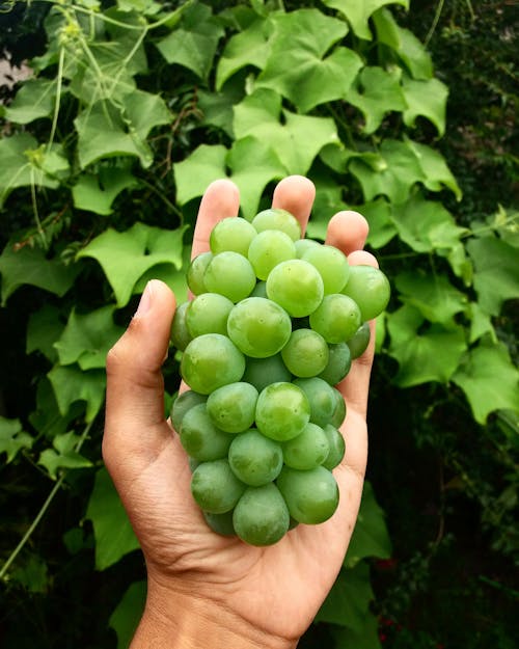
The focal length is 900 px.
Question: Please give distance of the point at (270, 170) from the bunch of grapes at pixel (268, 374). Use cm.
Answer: 17 cm

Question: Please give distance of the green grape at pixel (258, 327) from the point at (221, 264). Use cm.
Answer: 3 cm

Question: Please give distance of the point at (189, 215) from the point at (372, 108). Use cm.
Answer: 13 cm

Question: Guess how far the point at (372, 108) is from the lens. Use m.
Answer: 0.55 m

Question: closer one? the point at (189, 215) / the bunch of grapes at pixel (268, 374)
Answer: the bunch of grapes at pixel (268, 374)

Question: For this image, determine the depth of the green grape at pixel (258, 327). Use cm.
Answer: 35 cm

